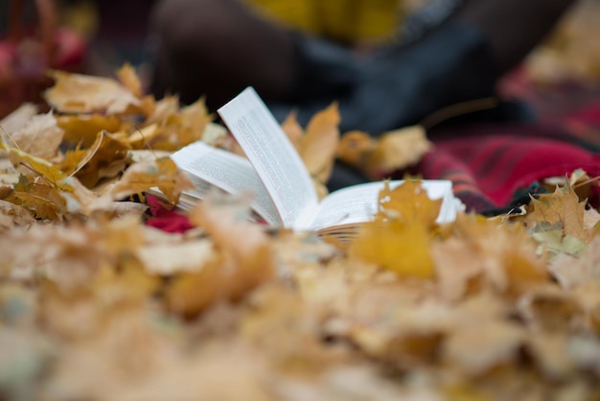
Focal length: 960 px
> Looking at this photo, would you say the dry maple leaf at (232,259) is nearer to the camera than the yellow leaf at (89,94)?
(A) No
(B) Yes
B
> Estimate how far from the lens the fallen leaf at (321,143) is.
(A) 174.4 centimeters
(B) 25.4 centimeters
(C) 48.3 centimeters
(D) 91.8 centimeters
D
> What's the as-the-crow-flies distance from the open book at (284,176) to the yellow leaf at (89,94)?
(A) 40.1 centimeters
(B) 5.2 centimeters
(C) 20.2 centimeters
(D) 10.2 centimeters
C
